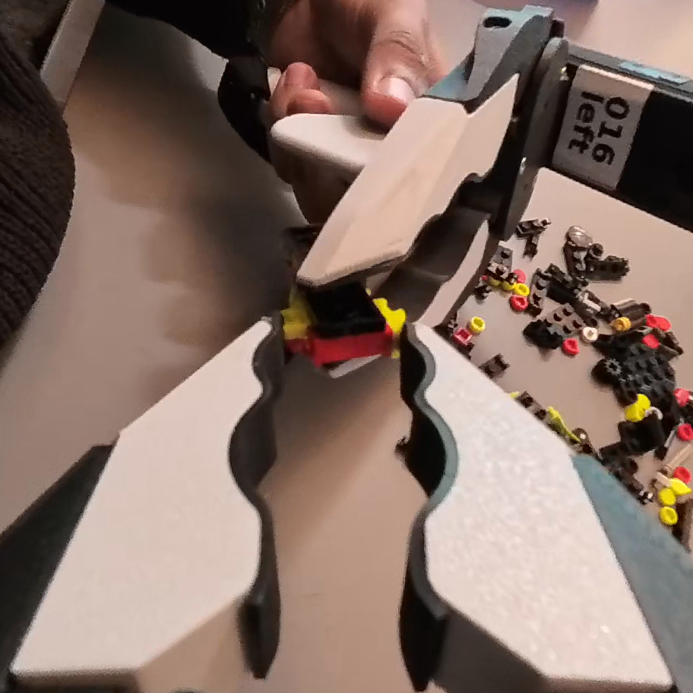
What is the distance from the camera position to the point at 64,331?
9.22 inches

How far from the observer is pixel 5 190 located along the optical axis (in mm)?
207

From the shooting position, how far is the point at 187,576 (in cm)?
7.2

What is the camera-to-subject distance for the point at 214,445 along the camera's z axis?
0.093m

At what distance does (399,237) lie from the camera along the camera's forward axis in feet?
0.487

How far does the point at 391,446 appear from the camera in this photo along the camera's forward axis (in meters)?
0.252

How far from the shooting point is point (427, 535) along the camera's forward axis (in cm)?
7.8

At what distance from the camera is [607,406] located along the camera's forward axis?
0.299 m
